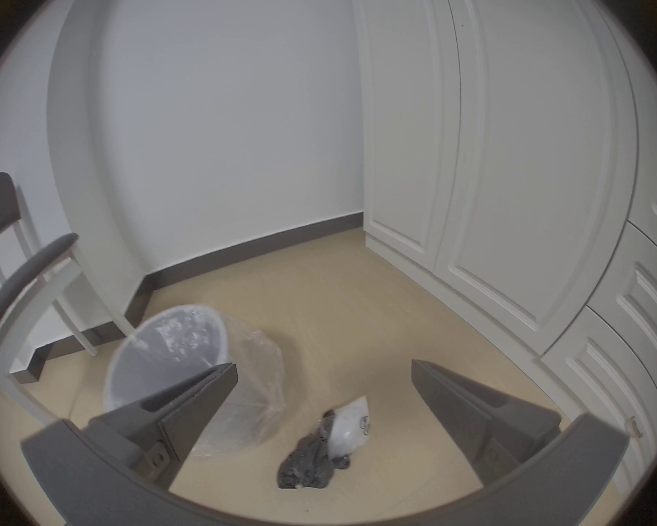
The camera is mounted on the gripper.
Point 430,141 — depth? 429 millimeters
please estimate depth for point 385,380 391 millimeters
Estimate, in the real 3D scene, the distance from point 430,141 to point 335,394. 677 millimeters
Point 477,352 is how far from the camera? 410 millimeters
